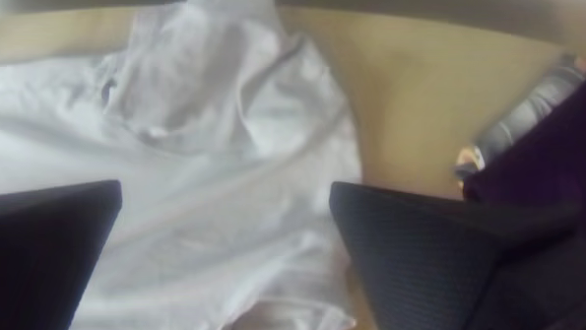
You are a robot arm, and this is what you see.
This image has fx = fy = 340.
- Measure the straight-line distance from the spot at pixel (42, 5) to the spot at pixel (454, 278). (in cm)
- 86.4 cm
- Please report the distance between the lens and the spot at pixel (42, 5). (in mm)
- 555 mm
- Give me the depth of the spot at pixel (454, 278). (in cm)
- 6.0 cm
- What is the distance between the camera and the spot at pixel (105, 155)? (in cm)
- 24.2 cm
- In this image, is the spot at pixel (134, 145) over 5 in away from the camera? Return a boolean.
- True
